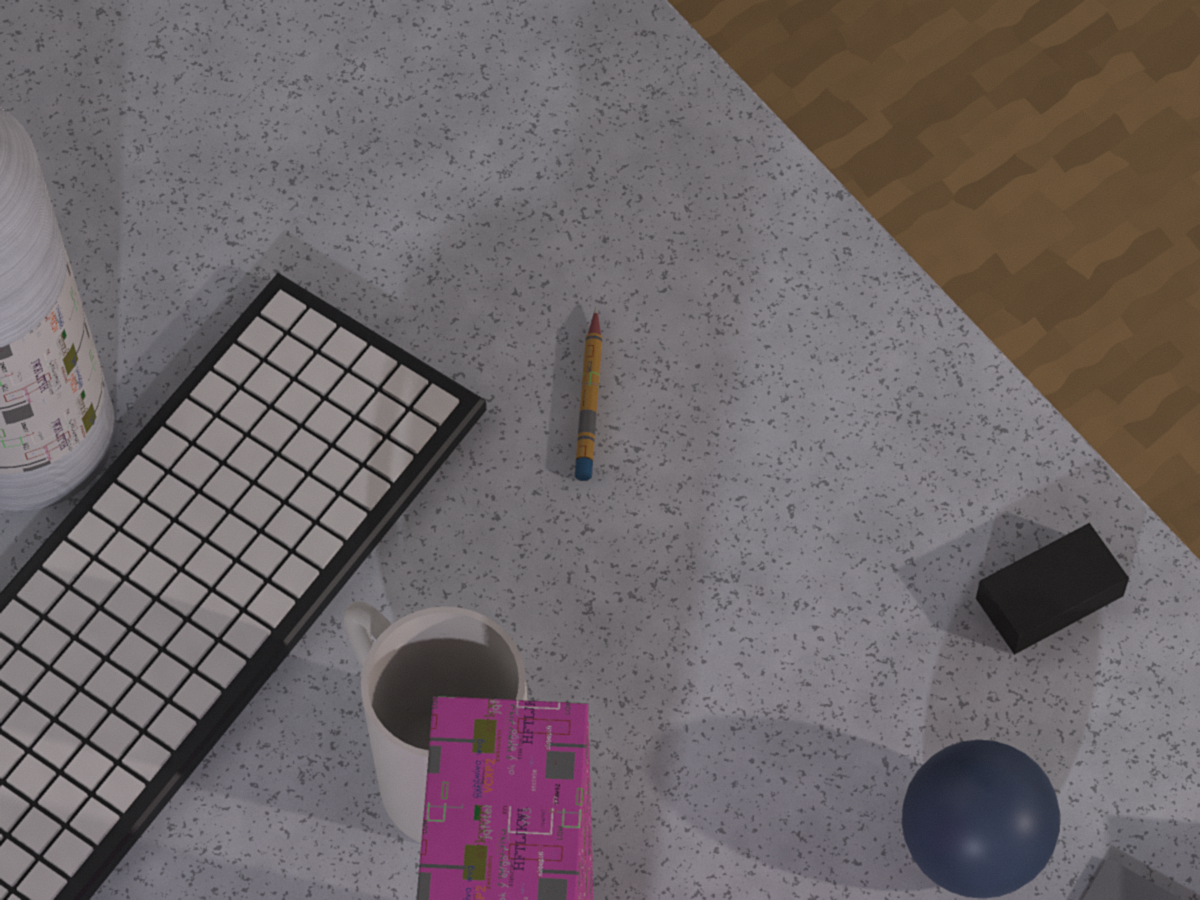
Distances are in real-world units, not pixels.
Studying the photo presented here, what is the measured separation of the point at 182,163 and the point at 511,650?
0.391 meters

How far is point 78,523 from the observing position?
1.511 m

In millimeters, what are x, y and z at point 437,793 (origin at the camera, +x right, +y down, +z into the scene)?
(-60, 128, 1161)

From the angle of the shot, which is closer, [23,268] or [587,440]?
[23,268]

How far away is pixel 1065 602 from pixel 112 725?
45.3cm

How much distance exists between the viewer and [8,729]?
1461 millimetres

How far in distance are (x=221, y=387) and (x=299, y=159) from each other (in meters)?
0.149

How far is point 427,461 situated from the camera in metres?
1.529

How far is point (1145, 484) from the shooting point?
234.4 cm

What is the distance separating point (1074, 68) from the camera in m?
2.521

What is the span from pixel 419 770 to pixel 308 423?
0.778 ft

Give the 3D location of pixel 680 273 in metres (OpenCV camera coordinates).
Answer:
(0.041, -0.090, 1.594)

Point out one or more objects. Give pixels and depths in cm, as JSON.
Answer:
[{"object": "block", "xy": [1052, 588], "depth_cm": 148.7}]

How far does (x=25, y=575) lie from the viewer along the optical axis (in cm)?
150.2

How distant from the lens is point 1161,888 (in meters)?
1.434

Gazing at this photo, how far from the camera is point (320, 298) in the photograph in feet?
5.168

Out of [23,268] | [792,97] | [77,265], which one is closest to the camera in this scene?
[23,268]

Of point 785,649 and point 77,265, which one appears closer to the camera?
point 785,649
